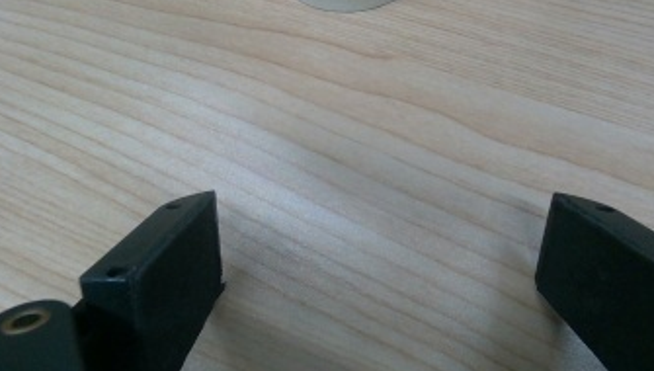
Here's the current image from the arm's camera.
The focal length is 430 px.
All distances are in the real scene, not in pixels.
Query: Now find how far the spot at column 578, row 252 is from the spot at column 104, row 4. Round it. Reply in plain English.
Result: Somewhere around 0.17 m.
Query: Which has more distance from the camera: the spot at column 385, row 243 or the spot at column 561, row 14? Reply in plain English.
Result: Probably the spot at column 561, row 14.
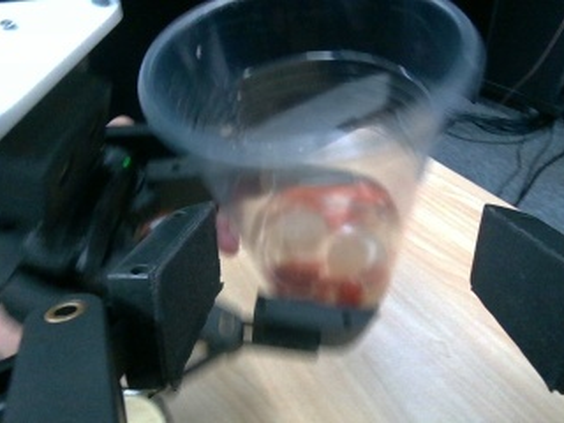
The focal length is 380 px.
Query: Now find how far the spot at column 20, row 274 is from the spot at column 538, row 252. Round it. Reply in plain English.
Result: Somewhere around 0.14 m.
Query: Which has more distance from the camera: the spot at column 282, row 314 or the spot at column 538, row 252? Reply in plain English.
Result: Probably the spot at column 282, row 314.
